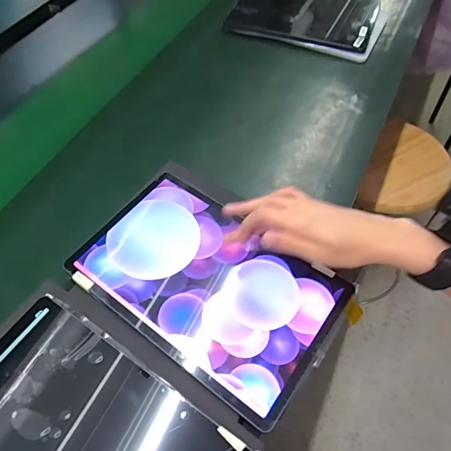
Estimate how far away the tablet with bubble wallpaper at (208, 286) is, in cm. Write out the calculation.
Edge pixels: (120, 209), (315, 367)
Actual size: about 25.4 cm
Apparent size = sqrt((315 - 120)^2 + (367 - 209)^2) = 251 px
Focal length: about 380 px
Depth = focal length * actual size / apparent size = 380 * 25.4 / 251 = 38.5 cm
